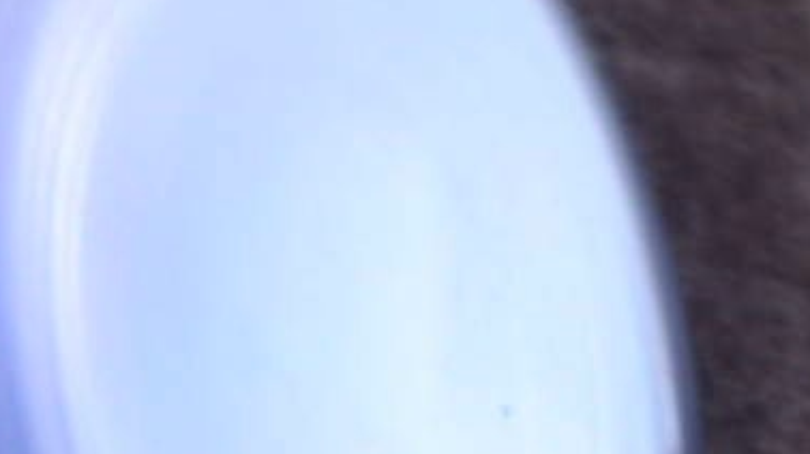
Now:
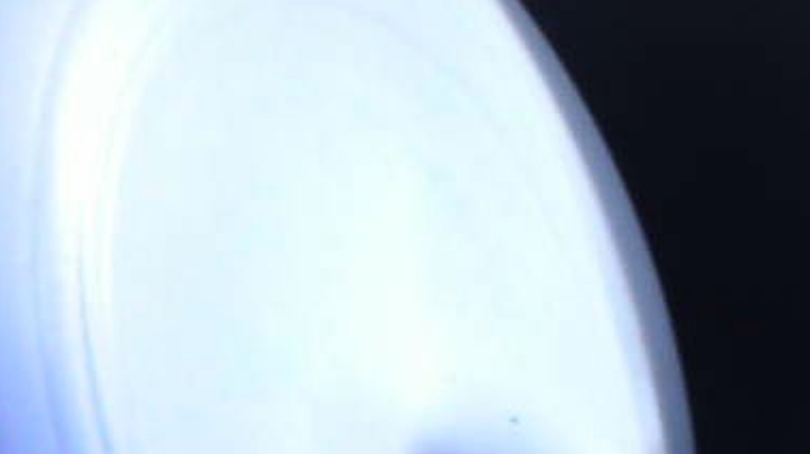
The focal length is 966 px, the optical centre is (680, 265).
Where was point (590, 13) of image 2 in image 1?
out of view
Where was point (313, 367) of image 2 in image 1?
out of view
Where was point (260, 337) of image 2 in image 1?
out of view
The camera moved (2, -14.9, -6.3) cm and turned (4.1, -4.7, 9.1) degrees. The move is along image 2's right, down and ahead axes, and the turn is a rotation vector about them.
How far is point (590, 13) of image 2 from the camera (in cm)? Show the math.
In image 1: out of view, so can't triangulate
Estimated depth ~ 15.9 cm
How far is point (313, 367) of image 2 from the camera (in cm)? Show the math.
In image 1: out of view, so can't triangulate
Estimated depth ~ 17.9 cm
